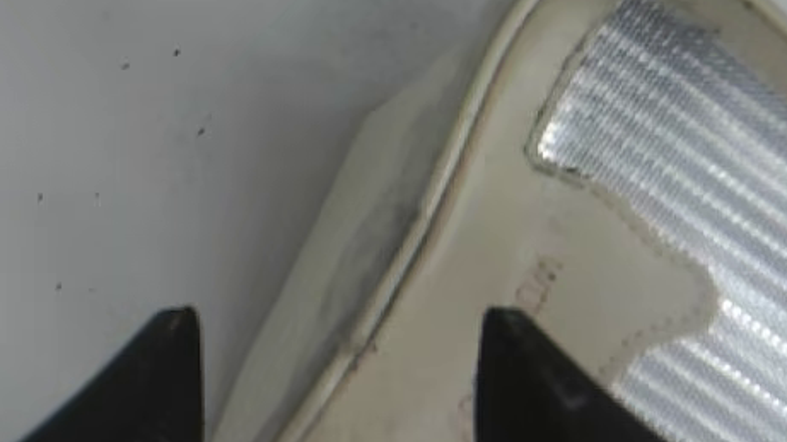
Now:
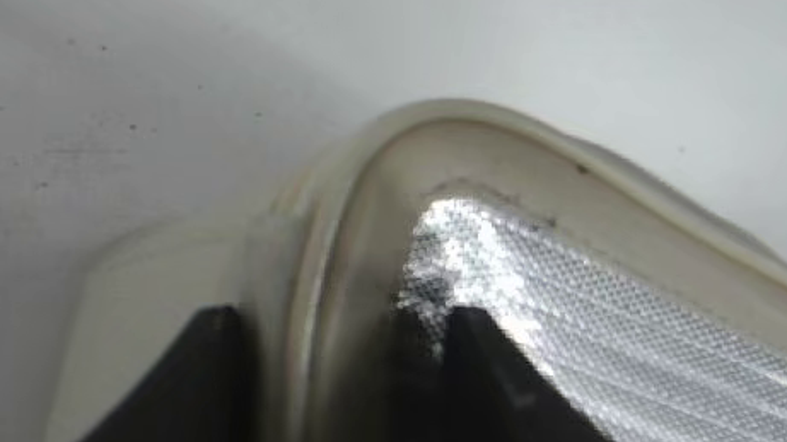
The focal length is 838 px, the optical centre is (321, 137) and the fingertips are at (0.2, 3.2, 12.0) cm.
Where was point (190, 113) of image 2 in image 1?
[448, 14]
